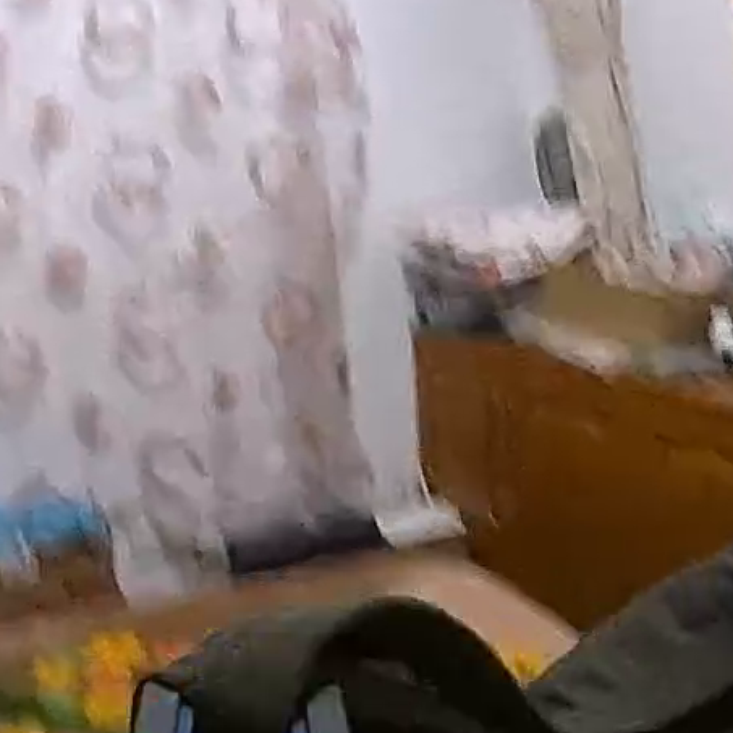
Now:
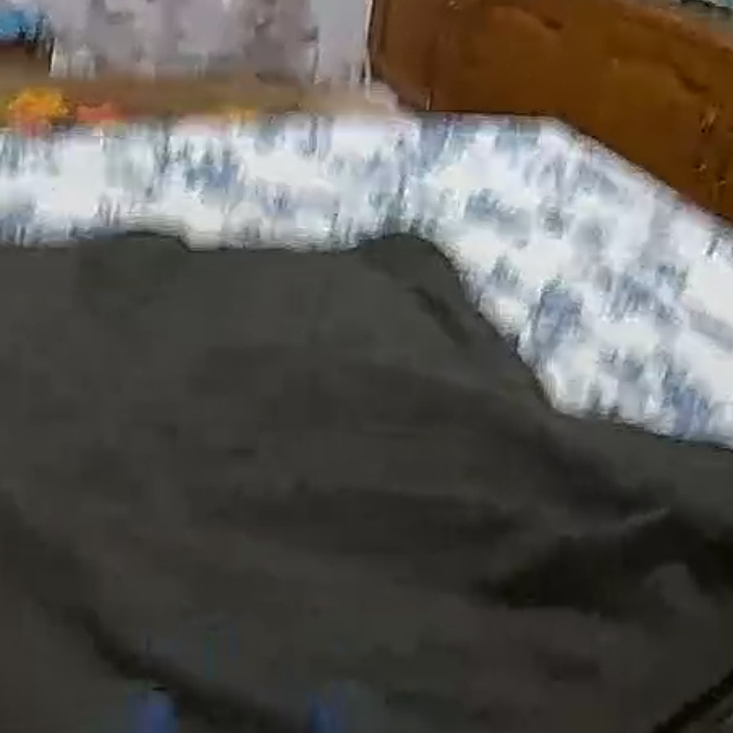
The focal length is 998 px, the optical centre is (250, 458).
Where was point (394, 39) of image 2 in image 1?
[444, 440]
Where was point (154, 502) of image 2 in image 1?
out of view
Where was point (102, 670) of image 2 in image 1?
out of view
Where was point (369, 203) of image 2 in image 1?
out of view
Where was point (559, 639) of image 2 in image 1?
out of view
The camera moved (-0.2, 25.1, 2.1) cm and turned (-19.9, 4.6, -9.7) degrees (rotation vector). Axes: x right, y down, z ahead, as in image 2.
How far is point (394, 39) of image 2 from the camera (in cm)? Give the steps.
In image 1: (444, 440)
Lens distortion: too large to triangulate
Depth by eye ~ 223.4 cm
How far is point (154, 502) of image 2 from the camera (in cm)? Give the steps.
In image 1: out of view, so can't triangulate
Depth by eye ~ 25.4 cm
